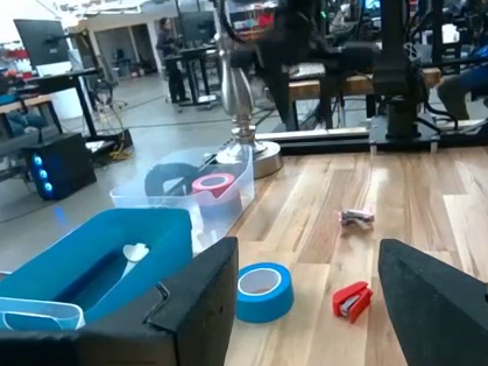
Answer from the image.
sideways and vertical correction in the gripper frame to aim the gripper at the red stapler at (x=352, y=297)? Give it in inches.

2.3 to the right, then 6.0 down

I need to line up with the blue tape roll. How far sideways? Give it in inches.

0.9 to the left

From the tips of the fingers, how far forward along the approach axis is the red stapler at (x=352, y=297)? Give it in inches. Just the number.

7.9

